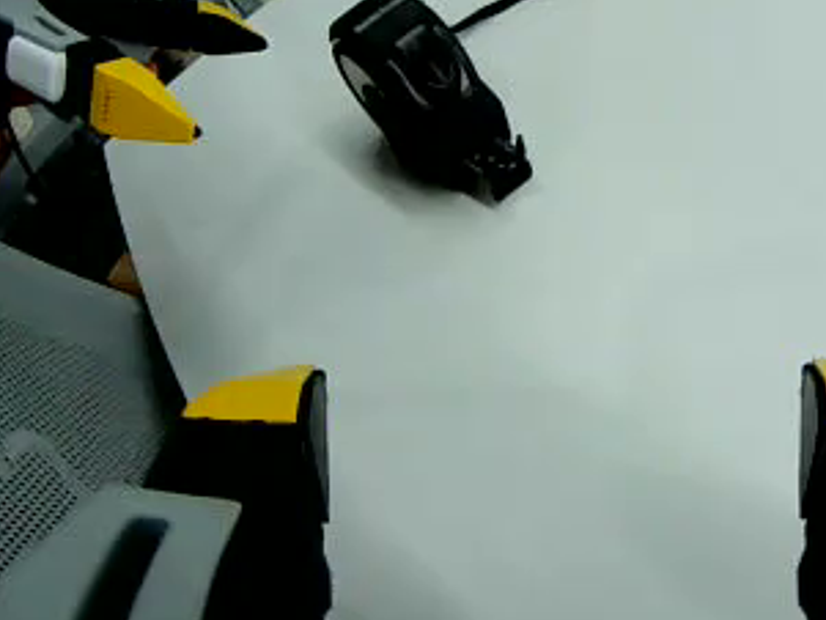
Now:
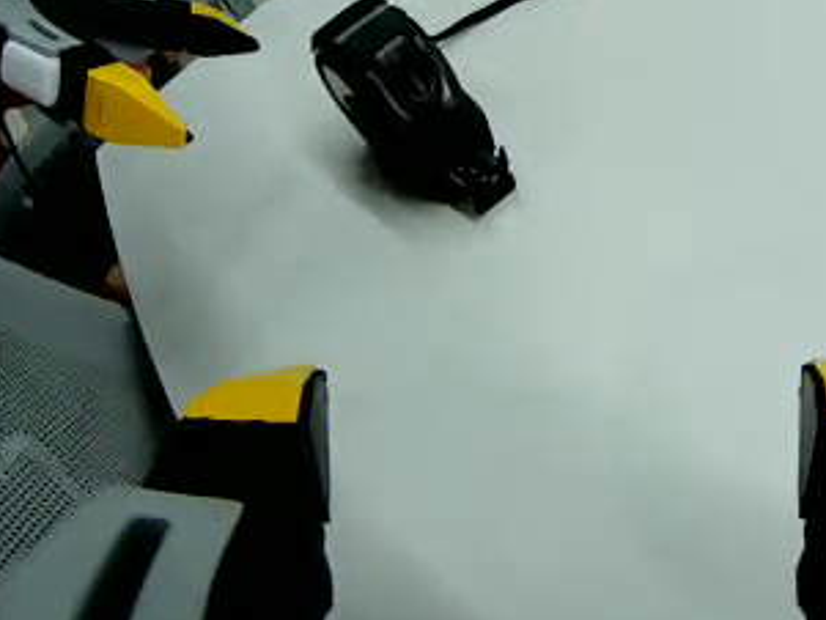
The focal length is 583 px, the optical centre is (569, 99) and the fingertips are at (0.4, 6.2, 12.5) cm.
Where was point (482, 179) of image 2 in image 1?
[500, 166]
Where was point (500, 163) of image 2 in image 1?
[517, 151]
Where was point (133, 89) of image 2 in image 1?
[140, 83]
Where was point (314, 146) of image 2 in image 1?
[328, 139]
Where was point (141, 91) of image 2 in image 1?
[148, 86]
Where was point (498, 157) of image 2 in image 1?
[514, 145]
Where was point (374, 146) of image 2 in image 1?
[390, 136]
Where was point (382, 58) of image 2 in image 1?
[403, 47]
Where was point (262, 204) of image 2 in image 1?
[267, 202]
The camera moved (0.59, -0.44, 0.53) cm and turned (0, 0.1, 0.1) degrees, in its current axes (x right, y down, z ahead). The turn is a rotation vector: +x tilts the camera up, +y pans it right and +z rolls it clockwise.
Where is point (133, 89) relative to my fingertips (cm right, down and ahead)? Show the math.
Match in image 1: (140, 83)
Lens distortion: too large to triangulate
Estimated depth ≈ 18.3 cm
Right of the camera ≈ -17.2 cm
Down from the camera ≈ -0.4 cm
From the fingertips = (right, down, depth) − fingertips = (-17.2, -0.4, 18.3) − (0.4, 6.2, 12.5) = (-17.6, -6.6, 5.8) cm
Between the fingers? no
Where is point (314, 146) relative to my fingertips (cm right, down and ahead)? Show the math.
Match in image 1: (328, 139)
Lens distortion: too large to triangulate
Estimated depth ≈ 33.8 cm
Right of the camera ≈ -15.9 cm
Down from the camera ≈ 2.9 cm
From the fingertips = (right, down, depth) − fingertips = (-15.9, 2.9, 33.8) − (0.4, 6.2, 12.5) = (-16.3, -3.3, 21.3) cm
Between the fingers? no
